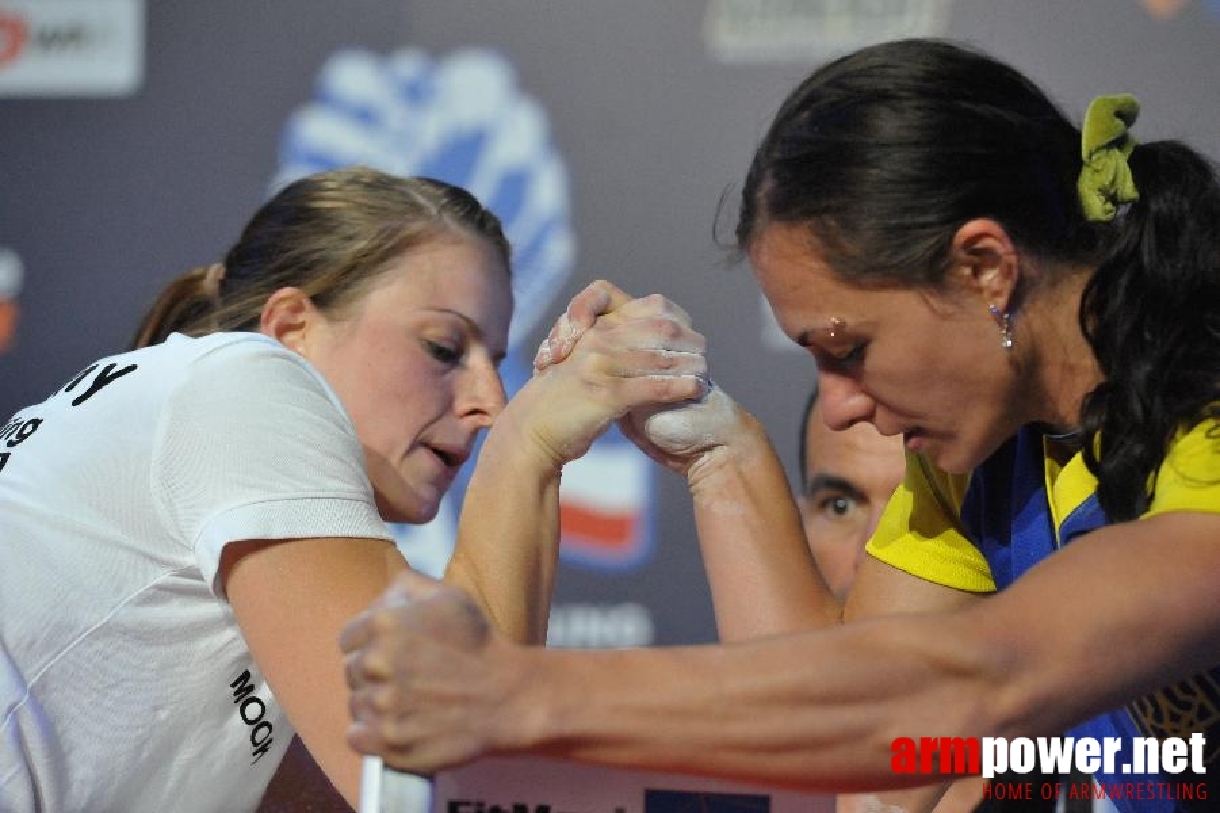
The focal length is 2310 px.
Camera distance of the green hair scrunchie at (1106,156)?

158.2 cm

